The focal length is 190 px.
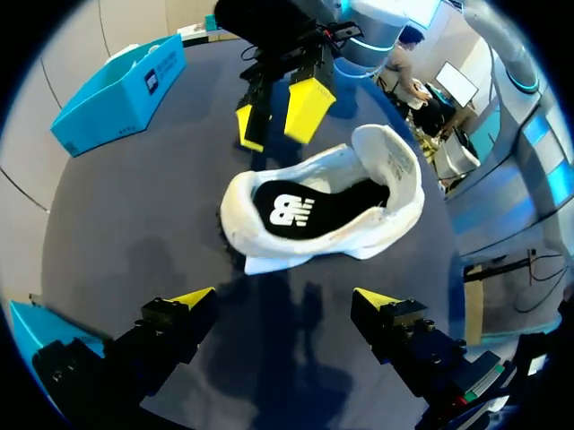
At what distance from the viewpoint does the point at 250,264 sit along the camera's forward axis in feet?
0.672

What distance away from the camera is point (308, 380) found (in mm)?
176

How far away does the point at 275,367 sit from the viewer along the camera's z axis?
179 millimetres

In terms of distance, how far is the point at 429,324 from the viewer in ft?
0.167

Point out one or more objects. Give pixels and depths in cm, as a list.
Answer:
- tongue [395,161]: 12.8 cm
- shoe [323,210]: 20.5 cm
- dark insole [305,210]: 19.3 cm

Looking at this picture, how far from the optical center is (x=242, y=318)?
0.199 meters

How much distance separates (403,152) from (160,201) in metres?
0.300

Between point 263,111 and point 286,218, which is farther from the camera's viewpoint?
point 286,218

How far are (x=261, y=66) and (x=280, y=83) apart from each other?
0.303 meters

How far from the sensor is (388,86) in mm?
1376

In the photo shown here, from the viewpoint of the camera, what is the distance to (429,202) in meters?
0.302

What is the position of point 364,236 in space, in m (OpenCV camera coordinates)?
(0.084, 0.019, 0.189)

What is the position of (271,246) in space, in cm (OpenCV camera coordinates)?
(-1.1, 2.2, 15.0)

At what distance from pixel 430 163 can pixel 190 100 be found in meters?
2.137

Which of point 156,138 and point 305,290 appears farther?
point 156,138

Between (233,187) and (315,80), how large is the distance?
96 millimetres

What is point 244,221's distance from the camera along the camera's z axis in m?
0.135

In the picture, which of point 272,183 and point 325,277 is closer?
point 272,183
